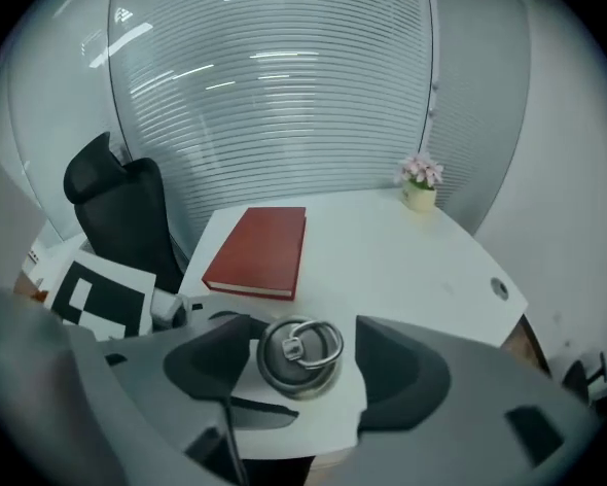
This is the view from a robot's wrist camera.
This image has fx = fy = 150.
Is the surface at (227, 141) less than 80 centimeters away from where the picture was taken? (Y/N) Y
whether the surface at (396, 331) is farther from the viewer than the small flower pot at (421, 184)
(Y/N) N
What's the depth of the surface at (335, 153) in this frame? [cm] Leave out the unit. 49.4
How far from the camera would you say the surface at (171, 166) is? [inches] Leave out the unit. 15.4
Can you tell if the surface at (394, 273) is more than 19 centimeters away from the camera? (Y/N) Y
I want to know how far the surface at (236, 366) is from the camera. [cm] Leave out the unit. 6.4
